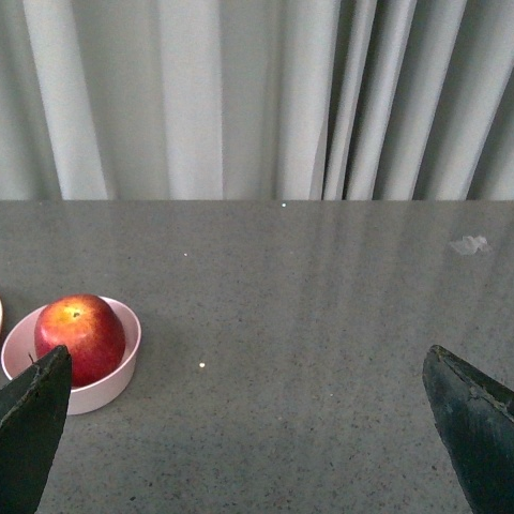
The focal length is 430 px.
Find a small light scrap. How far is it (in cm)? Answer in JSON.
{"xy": [471, 245], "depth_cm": 60.0}
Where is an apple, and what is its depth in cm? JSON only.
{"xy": [80, 336], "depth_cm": 34.4}
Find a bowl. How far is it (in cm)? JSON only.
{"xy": [112, 388], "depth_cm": 36.1}
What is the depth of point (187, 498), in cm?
30.2
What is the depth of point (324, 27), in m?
0.543
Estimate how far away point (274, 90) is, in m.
0.634
